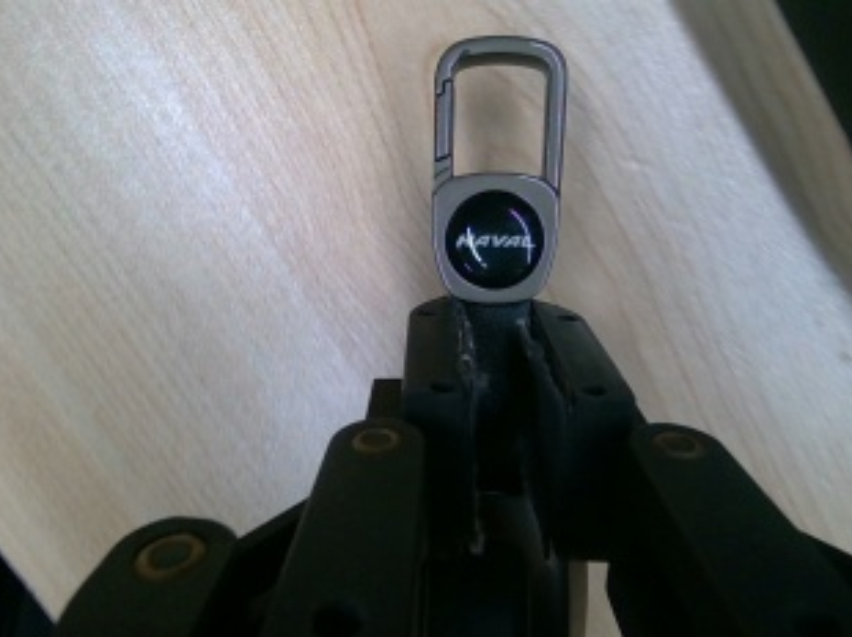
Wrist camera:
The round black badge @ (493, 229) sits 8.7 centimetres from the camera.
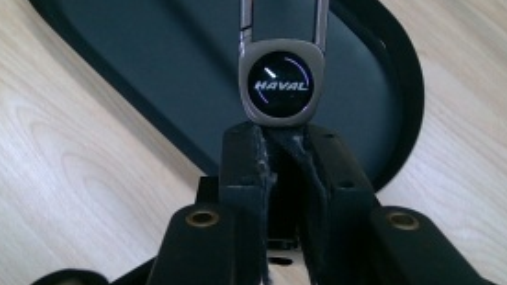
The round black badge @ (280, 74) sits 9.7 centimetres from the camera.
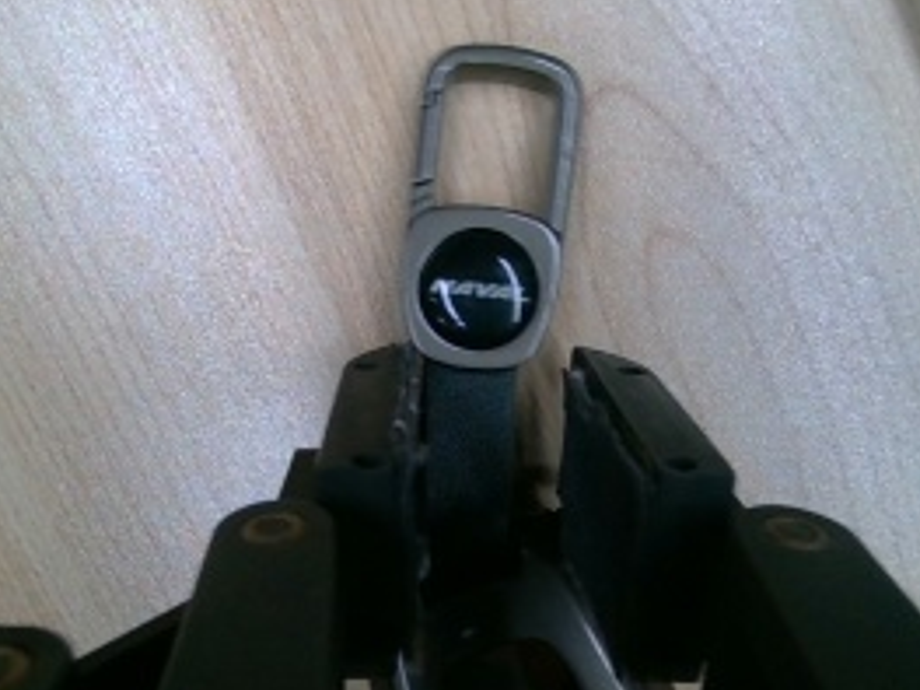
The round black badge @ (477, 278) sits 8.6 centimetres from the camera.
